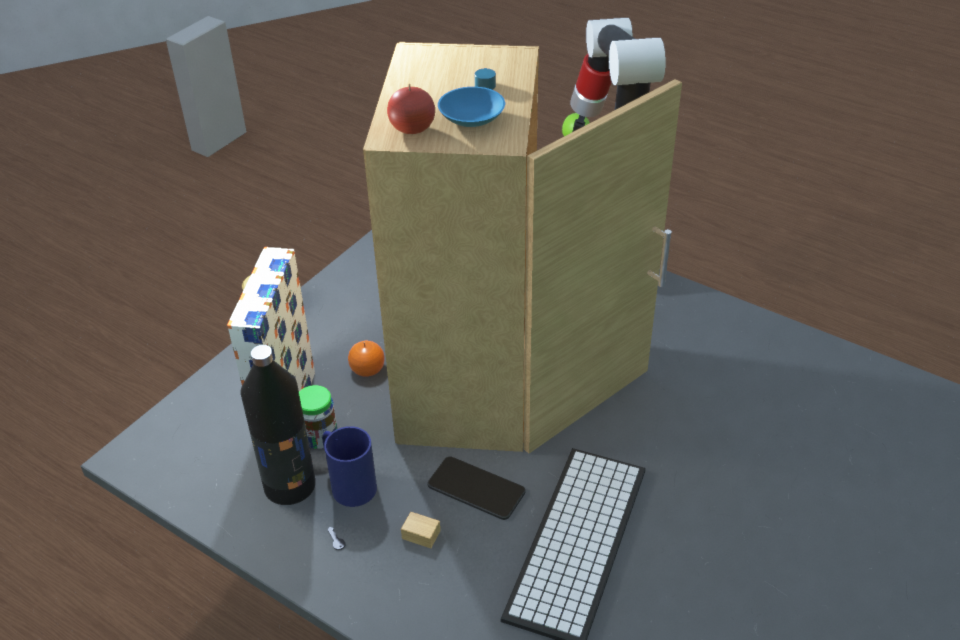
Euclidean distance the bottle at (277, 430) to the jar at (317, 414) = 0.16 m.
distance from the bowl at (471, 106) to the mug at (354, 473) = 0.61 m.
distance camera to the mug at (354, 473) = 1.73 m.
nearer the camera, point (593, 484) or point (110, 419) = Point (593, 484).
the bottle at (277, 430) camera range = 1.67 m.
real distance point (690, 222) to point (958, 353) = 0.94 m.
